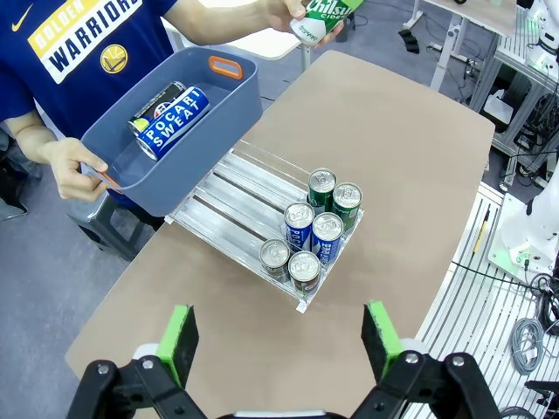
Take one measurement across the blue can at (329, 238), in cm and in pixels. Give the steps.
Real size ≈ 4.6 cm
Opposite edges: (312, 238), (340, 238)
Size in pixels = 340 - 312 = 28 px
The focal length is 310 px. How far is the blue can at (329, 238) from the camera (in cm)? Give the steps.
Distance = focal length × real size / size in pixels = 310 × 4.6 / 28 = 50.9 cm
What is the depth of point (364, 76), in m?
0.875
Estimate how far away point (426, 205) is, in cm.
67.0
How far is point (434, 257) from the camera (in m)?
0.614
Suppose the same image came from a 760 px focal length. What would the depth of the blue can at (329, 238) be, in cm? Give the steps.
Distance = focal length × real size / size in pixels = 760 × 4.6 / 28 = 124.9 cm
